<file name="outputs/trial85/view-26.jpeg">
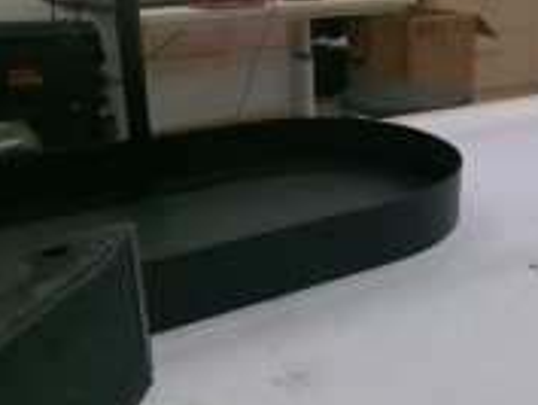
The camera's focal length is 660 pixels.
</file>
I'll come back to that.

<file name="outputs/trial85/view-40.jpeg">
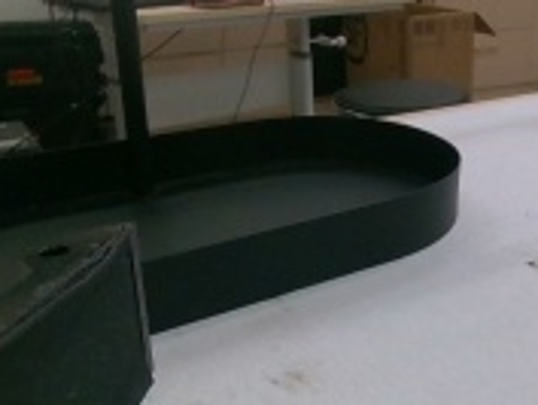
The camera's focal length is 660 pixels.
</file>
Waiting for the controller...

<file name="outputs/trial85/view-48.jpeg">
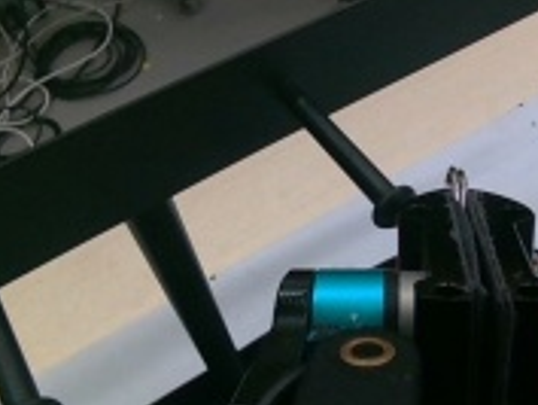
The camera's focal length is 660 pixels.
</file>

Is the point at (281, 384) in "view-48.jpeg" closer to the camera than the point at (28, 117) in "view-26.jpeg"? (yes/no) yes
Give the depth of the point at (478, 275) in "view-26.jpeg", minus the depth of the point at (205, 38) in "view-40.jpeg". -1.82 meters
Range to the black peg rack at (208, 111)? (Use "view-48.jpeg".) 0.13 meters
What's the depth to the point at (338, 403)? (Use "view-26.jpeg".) 0.21 meters
